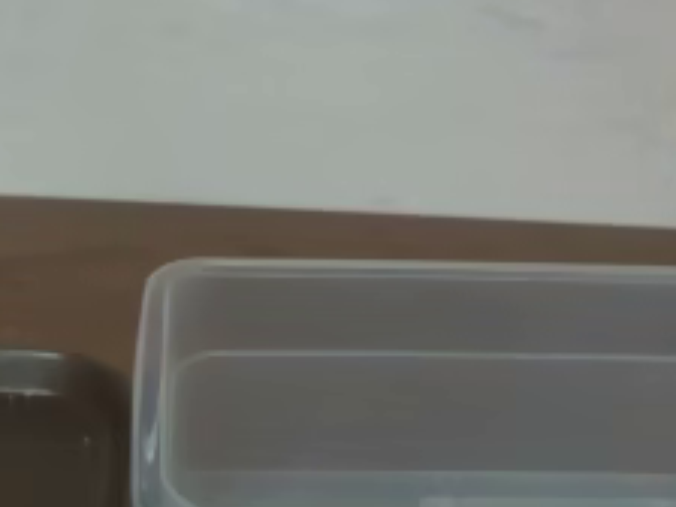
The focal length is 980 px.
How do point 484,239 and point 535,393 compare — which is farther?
point 484,239

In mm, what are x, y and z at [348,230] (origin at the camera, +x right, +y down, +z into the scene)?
(5, -13, 610)

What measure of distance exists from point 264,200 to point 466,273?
11.91 inches

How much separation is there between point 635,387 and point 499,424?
0.167 feet

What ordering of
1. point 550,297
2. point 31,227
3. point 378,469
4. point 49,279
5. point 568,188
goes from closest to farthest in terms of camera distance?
point 550,297 < point 378,469 < point 49,279 < point 31,227 < point 568,188

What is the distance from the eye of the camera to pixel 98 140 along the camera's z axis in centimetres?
59.6

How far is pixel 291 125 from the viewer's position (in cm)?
60.6

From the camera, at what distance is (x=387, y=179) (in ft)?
2.054

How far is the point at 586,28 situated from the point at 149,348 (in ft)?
1.334

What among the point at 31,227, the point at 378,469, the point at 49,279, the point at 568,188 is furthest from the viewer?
the point at 568,188

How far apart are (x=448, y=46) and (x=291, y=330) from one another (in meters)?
0.310

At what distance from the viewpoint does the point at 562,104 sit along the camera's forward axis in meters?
0.618

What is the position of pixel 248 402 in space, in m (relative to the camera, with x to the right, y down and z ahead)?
(-0.033, 0.054, 0.351)

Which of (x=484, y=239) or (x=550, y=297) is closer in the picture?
(x=550, y=297)

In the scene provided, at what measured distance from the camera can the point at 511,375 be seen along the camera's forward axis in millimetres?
364

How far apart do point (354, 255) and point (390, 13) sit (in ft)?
0.460

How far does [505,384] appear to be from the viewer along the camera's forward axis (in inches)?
14.43

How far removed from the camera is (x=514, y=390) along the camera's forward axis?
369 millimetres

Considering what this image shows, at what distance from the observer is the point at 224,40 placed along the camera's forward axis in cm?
58.1

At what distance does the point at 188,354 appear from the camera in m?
0.319

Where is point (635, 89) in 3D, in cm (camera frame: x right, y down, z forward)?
(17.5, -9.7, 61.9)

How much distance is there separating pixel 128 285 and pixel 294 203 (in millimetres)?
145
